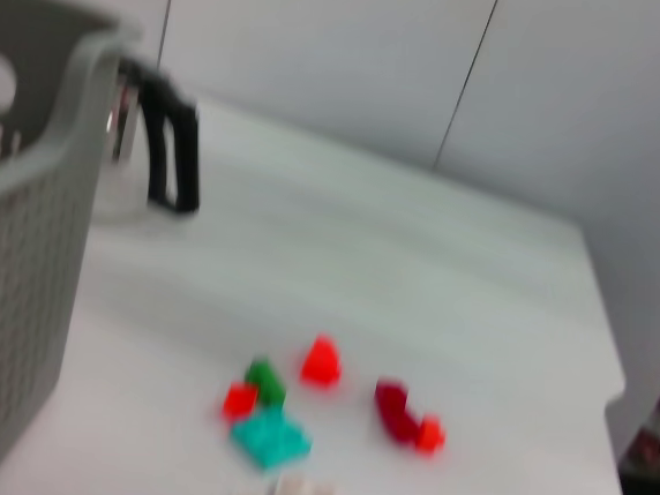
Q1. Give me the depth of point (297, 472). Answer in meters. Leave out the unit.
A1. 0.362

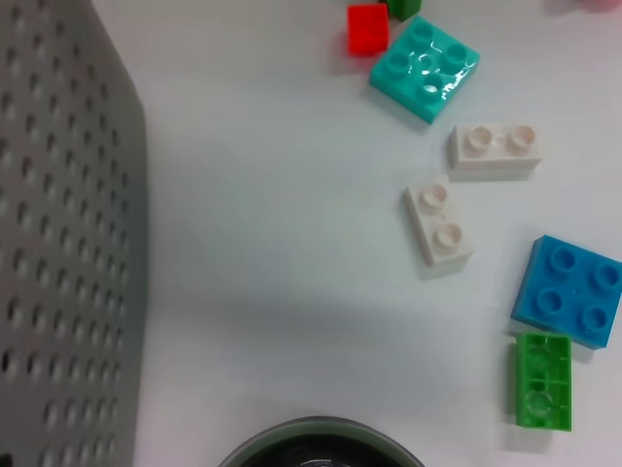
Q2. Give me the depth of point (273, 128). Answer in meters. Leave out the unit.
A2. 0.241

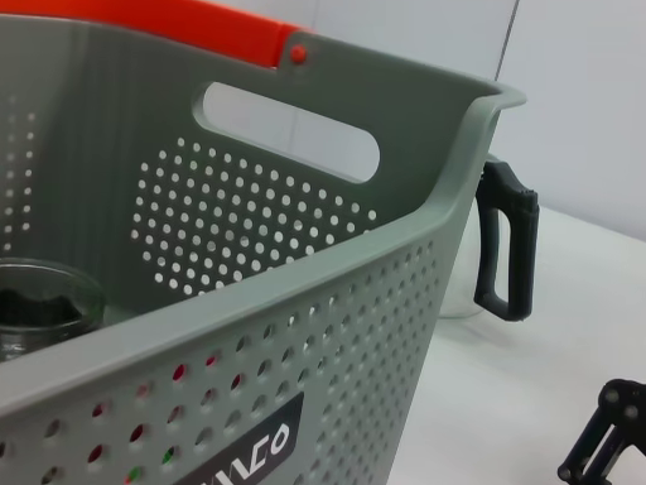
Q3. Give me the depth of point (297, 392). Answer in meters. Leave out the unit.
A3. 0.215

